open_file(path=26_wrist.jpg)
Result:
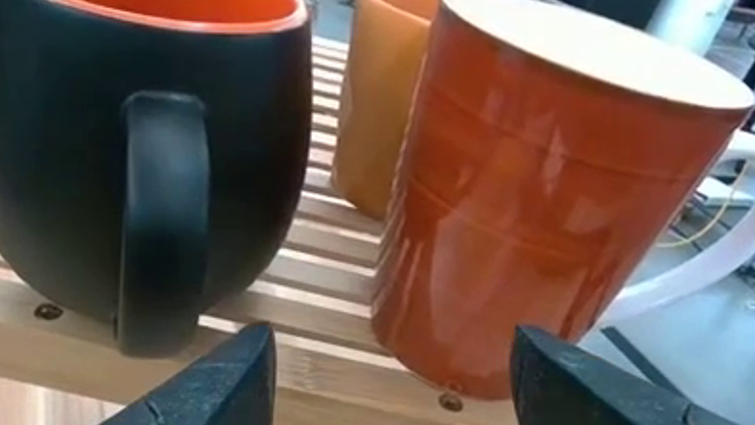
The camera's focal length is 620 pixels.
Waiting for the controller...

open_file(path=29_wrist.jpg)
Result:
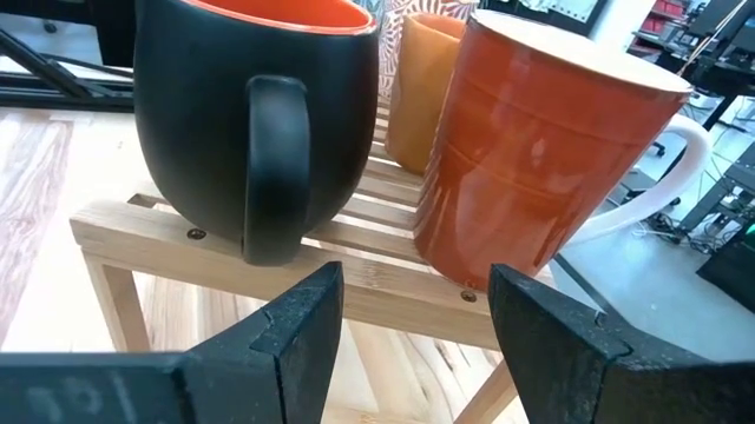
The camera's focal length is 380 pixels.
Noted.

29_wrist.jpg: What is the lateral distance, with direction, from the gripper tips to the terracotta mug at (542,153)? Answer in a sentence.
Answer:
My estimate is 2.1 inches right.
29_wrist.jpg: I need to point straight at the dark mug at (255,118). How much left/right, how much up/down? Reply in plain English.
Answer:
Needs 2.0 inches left and 1.7 inches up to point at the dark mug at (255,118).
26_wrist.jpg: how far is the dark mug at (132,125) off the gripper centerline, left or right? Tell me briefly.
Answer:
2.3 inches left, roughly.
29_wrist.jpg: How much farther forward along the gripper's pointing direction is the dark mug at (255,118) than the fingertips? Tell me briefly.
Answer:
Approx. 0.9 inches.
